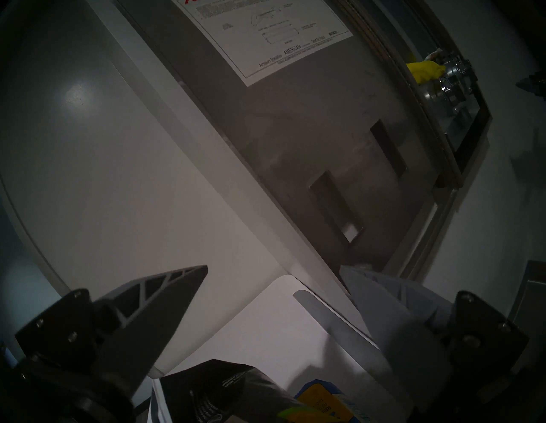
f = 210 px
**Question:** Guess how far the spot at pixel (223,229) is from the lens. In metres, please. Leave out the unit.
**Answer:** 0.522

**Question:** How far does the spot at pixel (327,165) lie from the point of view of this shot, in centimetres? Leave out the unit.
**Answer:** 22.4

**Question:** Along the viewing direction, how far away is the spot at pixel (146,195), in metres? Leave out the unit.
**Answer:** 0.468

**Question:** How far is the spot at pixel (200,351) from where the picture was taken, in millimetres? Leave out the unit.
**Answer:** 477

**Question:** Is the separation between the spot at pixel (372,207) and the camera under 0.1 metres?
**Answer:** Nope

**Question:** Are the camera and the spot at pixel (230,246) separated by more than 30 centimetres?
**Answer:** Yep

